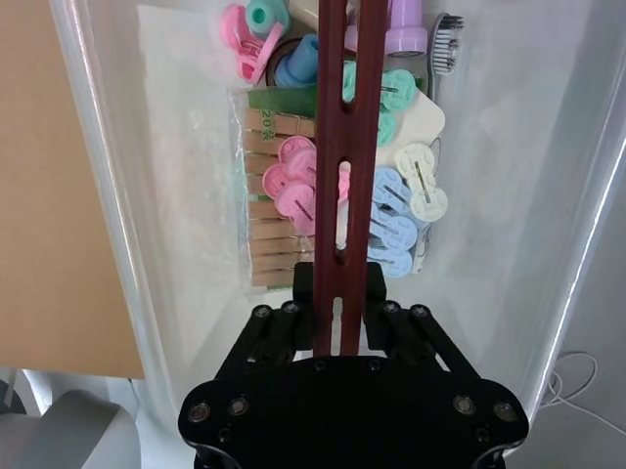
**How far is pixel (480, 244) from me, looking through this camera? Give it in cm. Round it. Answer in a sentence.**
Seen from the camera, pixel (480, 244) lies at a depth of 32 centimeters.

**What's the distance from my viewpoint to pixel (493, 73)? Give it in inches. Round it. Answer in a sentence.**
Relative to the camera, pixel (493, 73) sits at a depth of 10 inches.

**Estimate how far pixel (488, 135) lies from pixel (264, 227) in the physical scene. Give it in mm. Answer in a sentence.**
Measured in 3D, the distance from pixel (264, 227) to pixel (488, 135) is 175 millimeters.

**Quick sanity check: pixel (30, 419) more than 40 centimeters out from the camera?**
yes

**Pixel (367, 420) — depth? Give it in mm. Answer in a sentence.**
The camera sees pixel (367, 420) at a depth of 105 millimeters.

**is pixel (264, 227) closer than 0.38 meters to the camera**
yes

